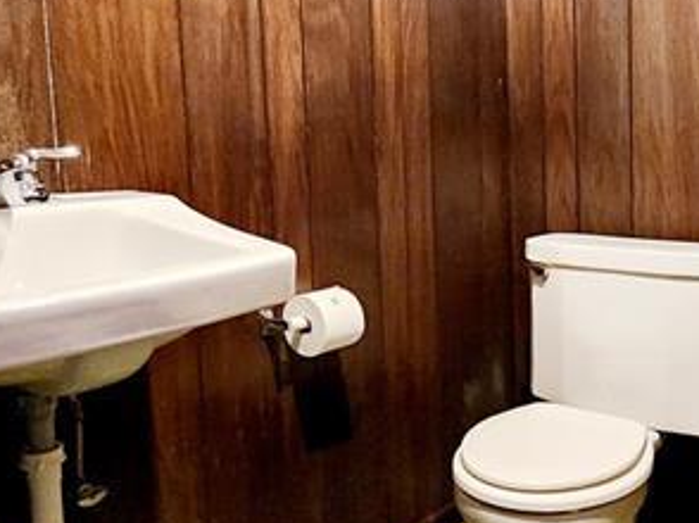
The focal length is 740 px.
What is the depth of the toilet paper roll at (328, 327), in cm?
144.0
